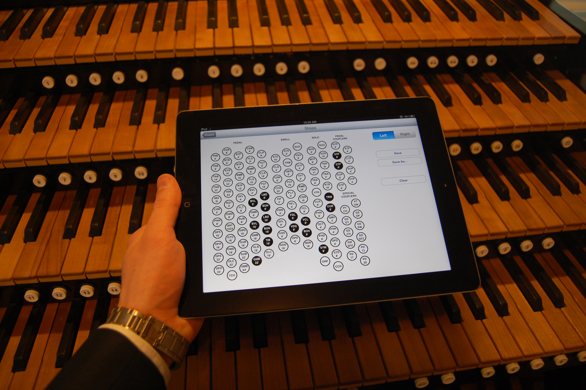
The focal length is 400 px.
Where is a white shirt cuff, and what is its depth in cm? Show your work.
Pixel: (143, 349)
Edges: (104, 324), (170, 373)
Apparent span = sqrt((170 - 104)^2 + (373 - 324)^2) = 82 px
True span: about 6.3 cm
Distance = focal length * true span / apparent span = 400 * 6.3 / 82 = 30.7 cm
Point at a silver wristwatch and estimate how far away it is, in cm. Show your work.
Pixel: (152, 333)
Edges: (113, 309), (186, 353)
Apparent span = sqrt((186 - 113)^2 + (353 - 309)^2) = 85 px
True span: about 6.6 cm
Distance = focal length * true span / apparent span = 400 * 6.6 / 85 = 31.1 cm
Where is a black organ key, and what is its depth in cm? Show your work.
Pixel: (28, 336)
Edges: (16, 372), (42, 299)
Apparent span = sqrt((42 - 16)^2 + (372 - 299)^2) = 77 px
True span: about 8.1 cm
Distance = focal length * true span / apparent span = 400 * 8.1 / 77 = 42.1 cm
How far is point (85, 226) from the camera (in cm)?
42.8
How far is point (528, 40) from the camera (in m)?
0.485
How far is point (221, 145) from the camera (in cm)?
33.8
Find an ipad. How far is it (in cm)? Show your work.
Pixel: (319, 207)
Edges: (180, 210), (459, 205)
Apparent span = sqrt((459 - 180)^2 + (210 - 205)^2) = 279 px
True span: about 23.1 cm
Distance = focal length * true span / apparent span = 400 * 23.1 / 279 = 33.1 cm
